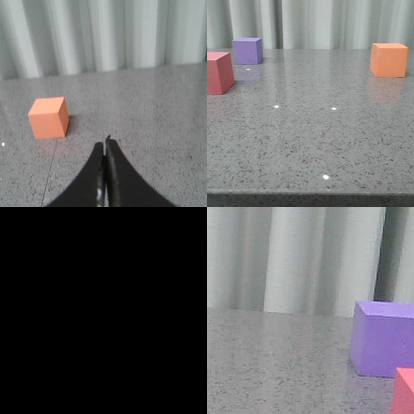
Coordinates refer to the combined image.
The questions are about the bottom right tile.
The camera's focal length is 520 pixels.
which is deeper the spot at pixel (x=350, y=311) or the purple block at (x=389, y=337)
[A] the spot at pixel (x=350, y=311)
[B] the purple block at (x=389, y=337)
A
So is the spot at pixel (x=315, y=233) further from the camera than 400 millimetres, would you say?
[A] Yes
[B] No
A
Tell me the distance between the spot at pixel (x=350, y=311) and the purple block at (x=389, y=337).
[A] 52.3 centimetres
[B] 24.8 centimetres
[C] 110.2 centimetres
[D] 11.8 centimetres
B
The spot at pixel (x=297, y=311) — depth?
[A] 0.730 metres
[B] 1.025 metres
A
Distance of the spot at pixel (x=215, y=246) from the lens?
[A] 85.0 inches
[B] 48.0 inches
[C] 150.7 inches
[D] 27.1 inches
D
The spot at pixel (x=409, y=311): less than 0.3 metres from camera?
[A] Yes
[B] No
B
